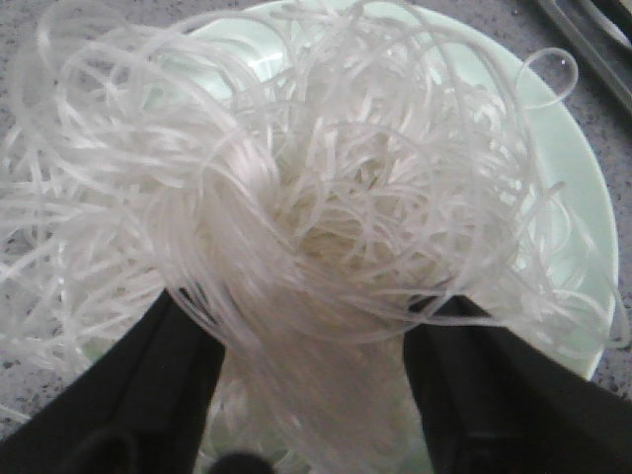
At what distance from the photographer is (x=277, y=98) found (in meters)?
0.146

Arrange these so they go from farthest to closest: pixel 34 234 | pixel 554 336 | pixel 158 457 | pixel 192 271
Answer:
pixel 34 234
pixel 554 336
pixel 192 271
pixel 158 457

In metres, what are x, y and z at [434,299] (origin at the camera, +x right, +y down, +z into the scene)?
(0.026, 0.018, 0.106)

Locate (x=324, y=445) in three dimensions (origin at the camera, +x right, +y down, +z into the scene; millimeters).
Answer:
(2, 55, 116)

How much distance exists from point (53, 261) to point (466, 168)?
0.127 m

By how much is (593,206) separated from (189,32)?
0.164 metres

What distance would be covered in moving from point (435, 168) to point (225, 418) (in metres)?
0.088

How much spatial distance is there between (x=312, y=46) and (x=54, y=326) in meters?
0.125

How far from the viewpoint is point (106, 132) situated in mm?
134

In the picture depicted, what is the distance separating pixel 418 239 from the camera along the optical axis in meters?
0.120

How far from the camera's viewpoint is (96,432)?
6.8 cm

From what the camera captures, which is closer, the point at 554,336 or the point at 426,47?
the point at 554,336

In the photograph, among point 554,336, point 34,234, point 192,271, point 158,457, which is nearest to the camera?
point 158,457

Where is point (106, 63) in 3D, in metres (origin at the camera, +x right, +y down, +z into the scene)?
(-0.076, -0.055, 0.177)

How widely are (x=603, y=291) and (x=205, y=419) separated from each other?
126 millimetres

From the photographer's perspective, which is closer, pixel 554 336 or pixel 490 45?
pixel 554 336

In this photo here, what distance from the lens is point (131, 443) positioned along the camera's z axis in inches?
2.74

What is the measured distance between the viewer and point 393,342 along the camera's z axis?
0.115 m

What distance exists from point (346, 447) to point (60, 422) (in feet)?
0.228

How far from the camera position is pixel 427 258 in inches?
4.68

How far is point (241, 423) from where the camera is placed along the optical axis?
0.125 meters

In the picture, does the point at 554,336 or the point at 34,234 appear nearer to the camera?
the point at 554,336

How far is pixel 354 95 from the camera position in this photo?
0.464 ft
